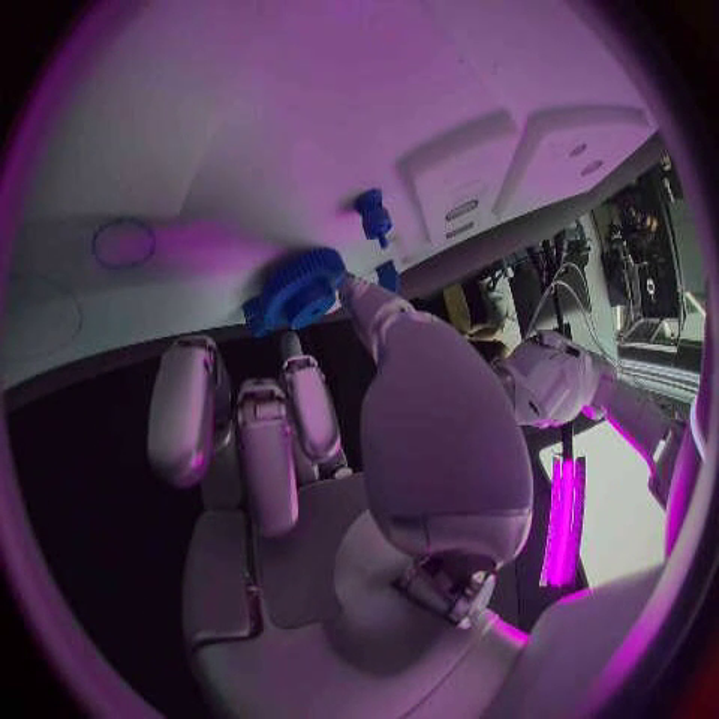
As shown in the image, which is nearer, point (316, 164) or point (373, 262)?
point (316, 164)

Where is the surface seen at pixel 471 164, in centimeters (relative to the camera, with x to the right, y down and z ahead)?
(5.5, -7.3, 6.8)

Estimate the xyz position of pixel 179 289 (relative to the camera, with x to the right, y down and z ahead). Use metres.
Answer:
(-0.086, -0.028, 0.075)

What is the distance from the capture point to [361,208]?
0.279ft

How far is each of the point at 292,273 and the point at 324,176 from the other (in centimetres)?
5.4

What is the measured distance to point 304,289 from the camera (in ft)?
0.384

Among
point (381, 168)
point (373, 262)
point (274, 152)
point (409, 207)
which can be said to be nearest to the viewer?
point (274, 152)

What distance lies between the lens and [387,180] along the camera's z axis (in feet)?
0.243

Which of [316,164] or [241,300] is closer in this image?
[316,164]

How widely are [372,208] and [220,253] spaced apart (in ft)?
0.230

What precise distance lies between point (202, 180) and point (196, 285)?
5.8 centimetres

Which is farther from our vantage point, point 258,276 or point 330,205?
point 258,276

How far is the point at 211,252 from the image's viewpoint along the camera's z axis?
6.9 cm

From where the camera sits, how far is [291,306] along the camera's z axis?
0.393 feet

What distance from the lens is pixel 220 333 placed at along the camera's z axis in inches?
7.83

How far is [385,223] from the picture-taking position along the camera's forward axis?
0.279ft

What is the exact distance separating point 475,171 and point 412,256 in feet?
0.407

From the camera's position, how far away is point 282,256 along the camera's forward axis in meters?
0.103

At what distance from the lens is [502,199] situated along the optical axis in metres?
0.108

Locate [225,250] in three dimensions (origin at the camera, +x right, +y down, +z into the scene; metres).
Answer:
(-0.056, -0.038, 0.073)

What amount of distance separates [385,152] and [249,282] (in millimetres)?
94

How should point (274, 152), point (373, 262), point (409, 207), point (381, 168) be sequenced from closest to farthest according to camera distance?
point (274, 152)
point (381, 168)
point (409, 207)
point (373, 262)

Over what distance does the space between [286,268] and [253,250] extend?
0.024m
